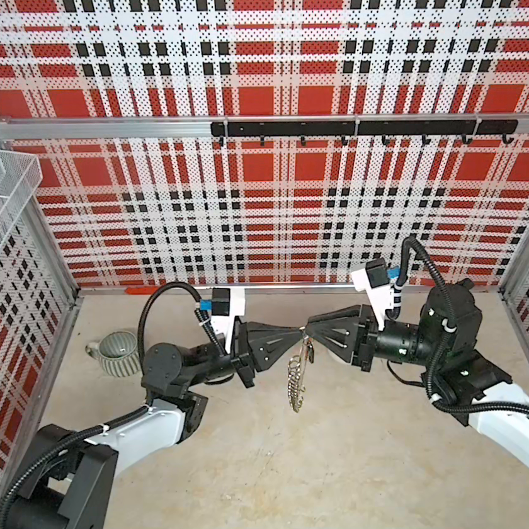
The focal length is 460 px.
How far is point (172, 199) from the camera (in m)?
1.091
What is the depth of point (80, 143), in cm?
97.1
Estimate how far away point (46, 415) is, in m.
1.011
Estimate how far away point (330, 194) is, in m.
1.087
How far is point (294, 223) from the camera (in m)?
1.156
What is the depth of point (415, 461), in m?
0.934
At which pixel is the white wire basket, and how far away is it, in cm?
(6, 185), 91.9 cm
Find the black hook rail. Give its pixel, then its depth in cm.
(302, 131), 91.0 cm
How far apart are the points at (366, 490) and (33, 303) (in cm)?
88.3
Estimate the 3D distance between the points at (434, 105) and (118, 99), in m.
0.622
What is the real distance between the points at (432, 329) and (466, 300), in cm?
5.6
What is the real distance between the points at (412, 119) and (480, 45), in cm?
15.9
